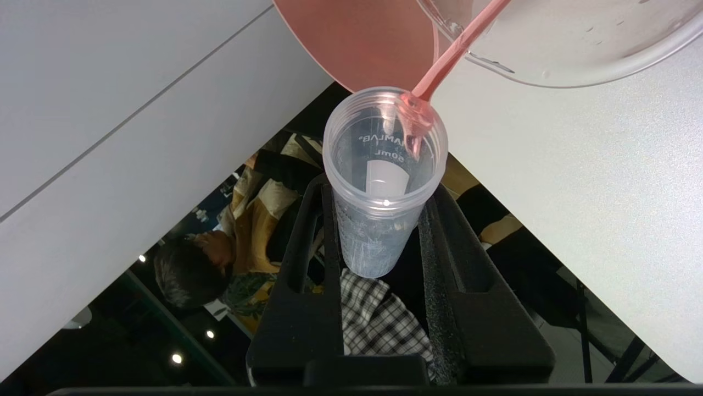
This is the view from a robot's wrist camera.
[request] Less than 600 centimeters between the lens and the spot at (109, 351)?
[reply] yes
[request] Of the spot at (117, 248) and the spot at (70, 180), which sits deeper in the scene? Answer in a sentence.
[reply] Measured from the camera, the farther of the spot at (117, 248) and the spot at (70, 180) is the spot at (117, 248).
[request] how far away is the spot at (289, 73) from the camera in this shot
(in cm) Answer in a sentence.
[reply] The spot at (289, 73) lies at roughly 55.8 centimeters from the camera.
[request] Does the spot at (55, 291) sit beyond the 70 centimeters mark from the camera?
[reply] no
